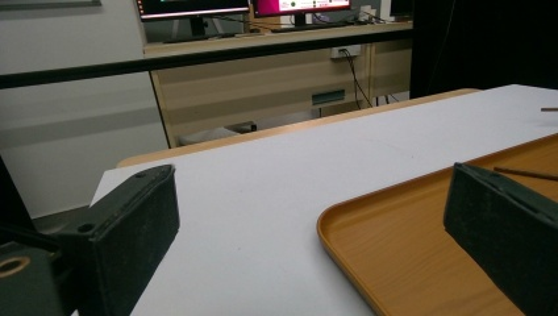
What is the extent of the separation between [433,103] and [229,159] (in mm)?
407

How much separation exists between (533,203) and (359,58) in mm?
1640

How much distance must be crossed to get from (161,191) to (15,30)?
4.564 ft

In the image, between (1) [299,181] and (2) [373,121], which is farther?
(2) [373,121]

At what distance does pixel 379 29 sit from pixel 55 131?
146.9 centimetres

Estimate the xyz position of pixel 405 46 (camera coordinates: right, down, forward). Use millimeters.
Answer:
(727, -639, 1633)

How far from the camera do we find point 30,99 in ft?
3.605

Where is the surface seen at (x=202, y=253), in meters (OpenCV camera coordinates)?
(-0.061, 0.076, 0.226)

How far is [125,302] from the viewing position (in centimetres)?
6.4

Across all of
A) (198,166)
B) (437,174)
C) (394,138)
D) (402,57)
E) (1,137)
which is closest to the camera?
(437,174)

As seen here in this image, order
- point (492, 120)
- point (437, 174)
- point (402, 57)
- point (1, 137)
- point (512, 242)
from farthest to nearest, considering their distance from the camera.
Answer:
point (402, 57) > point (1, 137) > point (492, 120) > point (437, 174) > point (512, 242)

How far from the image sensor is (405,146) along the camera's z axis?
14.76 inches

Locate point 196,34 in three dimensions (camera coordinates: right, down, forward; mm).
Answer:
(-487, -723, 1672)

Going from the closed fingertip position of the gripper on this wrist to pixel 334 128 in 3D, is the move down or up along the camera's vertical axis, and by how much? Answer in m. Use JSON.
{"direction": "up", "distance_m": 0.055}

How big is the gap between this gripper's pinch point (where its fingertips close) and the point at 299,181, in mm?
204

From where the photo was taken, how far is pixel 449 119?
45.3 cm

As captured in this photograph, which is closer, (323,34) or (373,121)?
(373,121)

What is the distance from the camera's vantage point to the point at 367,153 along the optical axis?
366mm

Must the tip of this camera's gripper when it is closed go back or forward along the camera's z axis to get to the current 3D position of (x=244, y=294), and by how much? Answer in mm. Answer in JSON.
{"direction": "forward", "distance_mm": 74}

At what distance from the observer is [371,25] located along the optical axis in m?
1.406

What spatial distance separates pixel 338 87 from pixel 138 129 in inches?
41.34

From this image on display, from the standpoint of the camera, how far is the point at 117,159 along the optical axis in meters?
1.285

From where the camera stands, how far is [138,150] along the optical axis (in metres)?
1.305

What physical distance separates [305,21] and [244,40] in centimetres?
67.8

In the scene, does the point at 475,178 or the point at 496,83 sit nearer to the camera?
the point at 475,178

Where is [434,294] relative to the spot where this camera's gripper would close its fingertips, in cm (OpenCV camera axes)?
(8.5, 7.5, 5.8)

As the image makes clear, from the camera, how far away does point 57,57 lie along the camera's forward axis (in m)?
1.084
